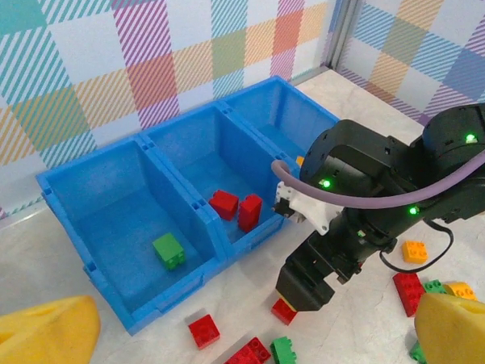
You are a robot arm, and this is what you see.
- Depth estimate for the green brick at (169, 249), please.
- ~46.5 cm
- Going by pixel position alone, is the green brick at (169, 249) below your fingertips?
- no
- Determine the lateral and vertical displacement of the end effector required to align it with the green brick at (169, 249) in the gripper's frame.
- left 12.3 cm / down 20.7 cm
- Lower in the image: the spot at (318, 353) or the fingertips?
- the spot at (318, 353)
